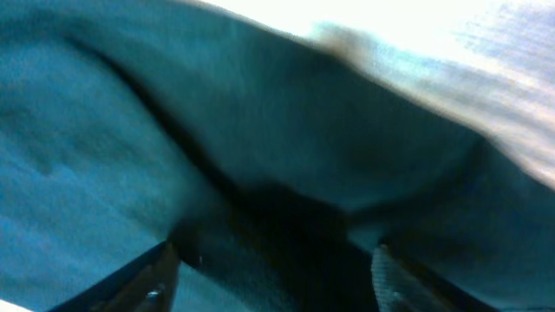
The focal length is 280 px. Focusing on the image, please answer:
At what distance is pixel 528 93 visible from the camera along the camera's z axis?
0.098 meters

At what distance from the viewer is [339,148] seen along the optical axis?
0.110 metres

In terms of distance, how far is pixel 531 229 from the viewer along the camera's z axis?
105mm

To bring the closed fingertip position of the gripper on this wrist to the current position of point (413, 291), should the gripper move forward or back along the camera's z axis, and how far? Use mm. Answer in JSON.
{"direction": "back", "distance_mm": 26}

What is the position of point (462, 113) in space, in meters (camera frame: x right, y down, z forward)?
(0.070, -0.015, 0.104)

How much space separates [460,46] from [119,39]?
12.7cm

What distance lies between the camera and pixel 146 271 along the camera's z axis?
0.073m

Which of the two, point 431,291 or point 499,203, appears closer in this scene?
point 431,291

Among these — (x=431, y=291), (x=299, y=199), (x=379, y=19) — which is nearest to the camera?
(x=431, y=291)

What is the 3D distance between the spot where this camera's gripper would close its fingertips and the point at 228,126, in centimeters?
5.3

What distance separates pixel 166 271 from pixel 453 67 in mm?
119

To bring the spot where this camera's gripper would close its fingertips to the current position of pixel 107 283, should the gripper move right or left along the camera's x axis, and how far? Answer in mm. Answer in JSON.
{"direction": "left", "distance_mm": 38}

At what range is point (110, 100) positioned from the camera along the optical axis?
0.113 metres

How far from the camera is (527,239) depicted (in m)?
0.106

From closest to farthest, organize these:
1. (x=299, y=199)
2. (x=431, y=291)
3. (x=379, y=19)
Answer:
(x=431, y=291) < (x=379, y=19) < (x=299, y=199)

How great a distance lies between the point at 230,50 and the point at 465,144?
0.096 m

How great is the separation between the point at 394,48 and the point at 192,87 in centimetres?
7.8

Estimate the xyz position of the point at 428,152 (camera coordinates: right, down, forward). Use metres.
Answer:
(0.059, -0.001, 0.107)

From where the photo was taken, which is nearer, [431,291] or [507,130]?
[431,291]

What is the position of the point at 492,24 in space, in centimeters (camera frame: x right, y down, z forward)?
(7.3, -4.4, 9.3)

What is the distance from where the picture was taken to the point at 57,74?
11.4 cm

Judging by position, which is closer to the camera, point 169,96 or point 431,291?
point 431,291

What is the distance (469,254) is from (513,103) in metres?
0.059

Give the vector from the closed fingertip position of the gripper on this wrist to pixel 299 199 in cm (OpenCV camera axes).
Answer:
(1.1, -1.6, 2.5)

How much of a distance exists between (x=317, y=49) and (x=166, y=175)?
0.078 metres

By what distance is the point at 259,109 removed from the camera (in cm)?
11.0

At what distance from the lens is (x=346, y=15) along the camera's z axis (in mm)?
101
